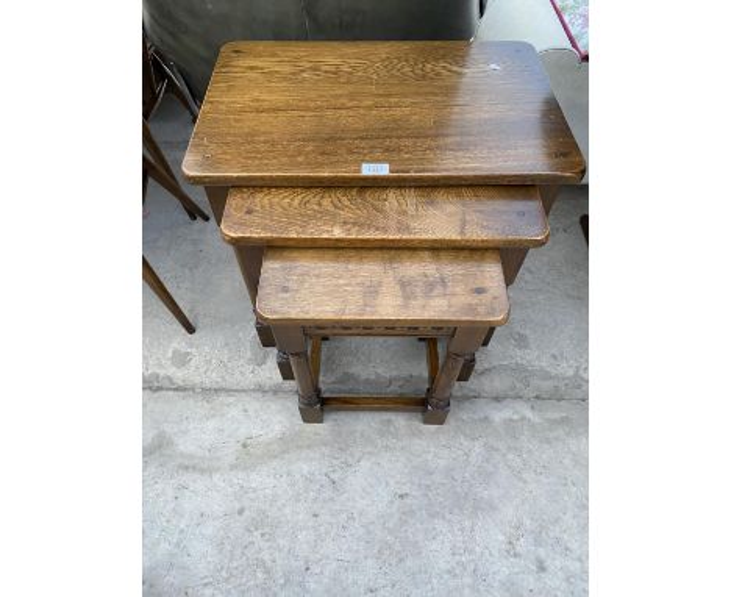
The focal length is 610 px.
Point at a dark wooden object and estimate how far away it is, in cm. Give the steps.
Position in the image: (377, 127)
Edge pixels: (186, 155), (577, 149)
Span in pixels = √((577 − 186)² + (155 − 149)²) = 391 px
True span ≈ 56.0 cm
Distance = focal length × true span ÷ span in pixels = 610 × 56.0 ÷ 391 = 87.4 cm
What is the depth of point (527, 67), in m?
0.960
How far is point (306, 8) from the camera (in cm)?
109.4
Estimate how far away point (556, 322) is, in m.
1.229
